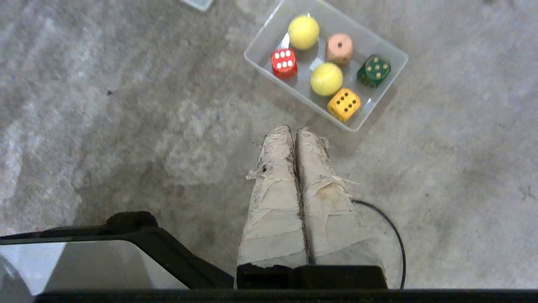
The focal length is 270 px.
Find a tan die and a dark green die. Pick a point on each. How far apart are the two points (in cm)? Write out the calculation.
Tan die: pixel (338, 49), depth ≈ 52.1 cm
Dark green die: pixel (373, 70), depth ≈ 51.5 cm
Offset across the image ≈ 7.9 cm
Depth offset = 52.1 − 51.5 = 0.6 cm
Total distance = √(offset across the image² + depth offset²) = √(7.9² + 0.6²) = 7.9 cm
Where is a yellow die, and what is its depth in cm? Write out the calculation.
Location: (344, 103)
Edge pixels: (333, 115), (355, 93)
Size in the image = √((355 − 333)² + (115 − 93)²) = 31 px
True size ≈ 5.8 cm
Distance = focal length × true size / size in the image = 270 × 5.8 / 31 = 50.5 cm
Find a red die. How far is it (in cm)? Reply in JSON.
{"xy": [283, 62], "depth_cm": 52.8}
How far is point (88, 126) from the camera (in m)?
0.61
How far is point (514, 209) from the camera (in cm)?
52.8
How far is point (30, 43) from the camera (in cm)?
63.7
